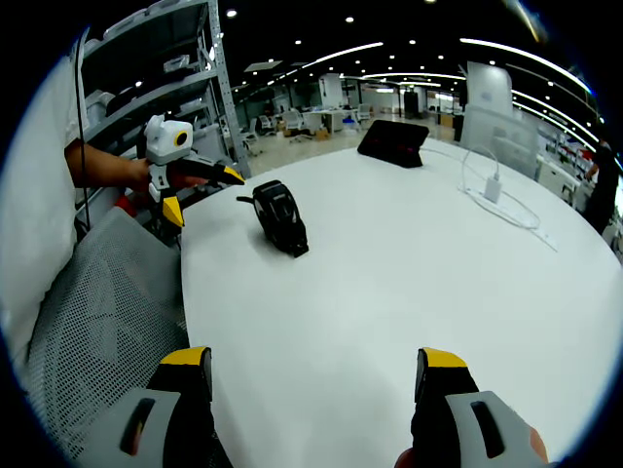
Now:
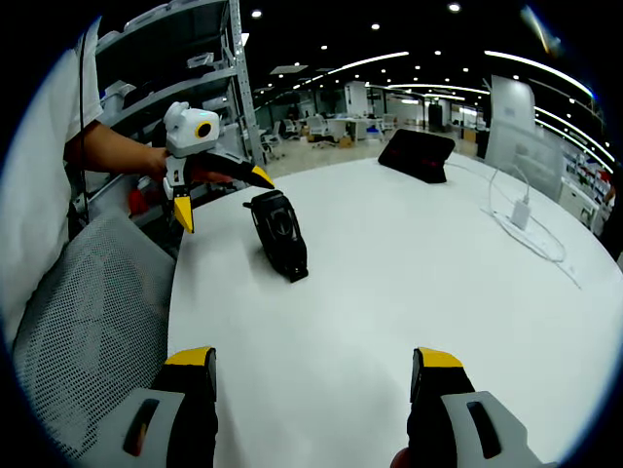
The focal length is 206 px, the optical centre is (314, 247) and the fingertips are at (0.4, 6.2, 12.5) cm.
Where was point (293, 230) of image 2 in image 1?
[293, 213]
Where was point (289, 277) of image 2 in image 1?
[293, 253]
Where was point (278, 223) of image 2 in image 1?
[282, 207]
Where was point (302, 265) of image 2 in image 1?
[303, 242]
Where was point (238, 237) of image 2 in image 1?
[240, 225]
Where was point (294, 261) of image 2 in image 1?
[295, 240]
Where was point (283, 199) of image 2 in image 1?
[283, 187]
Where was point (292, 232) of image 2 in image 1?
[293, 214]
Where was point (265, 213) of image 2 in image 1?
[268, 198]
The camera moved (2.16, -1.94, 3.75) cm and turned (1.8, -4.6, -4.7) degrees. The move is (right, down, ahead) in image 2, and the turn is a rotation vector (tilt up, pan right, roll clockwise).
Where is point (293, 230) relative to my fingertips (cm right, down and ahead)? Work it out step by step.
Match in image 1: (293, 213)
Lens distortion: small
With the camera's turn undone = (293, 213) rotated by (-1.8, 4.6, 4.7) degrees = (312, 219)
Parallax in x = 312 − 293 = 19 px
Pixels from centre = 312 − 314 = -2 px
Depth = (focal length × move right − pixels from centre × move ahead) / parallax = (206 × 2.16 − (-2) × 3.75) / 19 = (444.96 − (-7.5)) / 19 = 452.46 / 19 = 23.8 cm
Right of the camera = (x − centre x) × depth / focal length = (293 − 314) × 23.8 / 206 = -2.4 cm
Down from the camera = (y − centre y) × depth / focal length = (230 − 247) × 23.8 / 206 = -2.0 cm
Offset = (right, down, depth) − fingertips = (-2.4, -2.0, 23.8) − (0.4, 6.2, 12.5) = (-2.8, -8.2, 11.3) cm
Between the fingers? no
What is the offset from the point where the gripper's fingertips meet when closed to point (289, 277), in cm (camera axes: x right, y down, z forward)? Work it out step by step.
Match in image 1: (293, 253)
Lens distortion: small
With the camera's turn undone = (293, 253) rotated by (-1.8, 4.6, 4.7) degrees = (309, 258)
Parallax in x = 309 − 289 = 20 px
Pixels from centre = 309 − 314 = -5 px
Depth = (focal length × move right − pixels from centre × move ahead) / parallax = (206 × 2.16 − (-5) × 3.75) / 20 = (444.96 − (-18.75)) / 20 = 463.71 / 20 = 23.2 cm
Right of the camera = (x − centre x) × depth / focal length = (289 − 314) × 23.2 / 206 = -2.8 cm
Down from the camera = (y − centre y) × depth / focal length = (277 − 247) × 23.2 / 206 = 3.4 cm
Offset = (right, down, depth) − fingertips = (-2.8, 3.4, 23.2) − (0.4, 6.2, 12.5) = (-3.2, -2.8, 10.7) cm
Between the fingers? no
